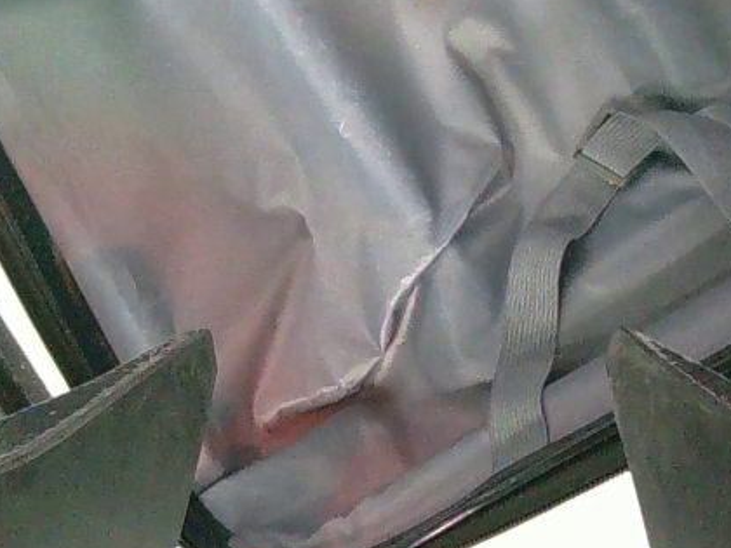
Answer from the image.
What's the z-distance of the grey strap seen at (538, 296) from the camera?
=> Roughly 27.9 centimetres from the viewpoint.
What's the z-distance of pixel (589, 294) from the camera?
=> Roughly 27.4 centimetres from the viewpoint.
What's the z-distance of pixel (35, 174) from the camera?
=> Roughly 31.7 centimetres from the viewpoint.
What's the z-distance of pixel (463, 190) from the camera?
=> Roughly 31.3 centimetres from the viewpoint.
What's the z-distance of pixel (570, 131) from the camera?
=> Roughly 30.5 centimetres from the viewpoint.
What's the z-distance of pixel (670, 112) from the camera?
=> Roughly 25.7 centimetres from the viewpoint.
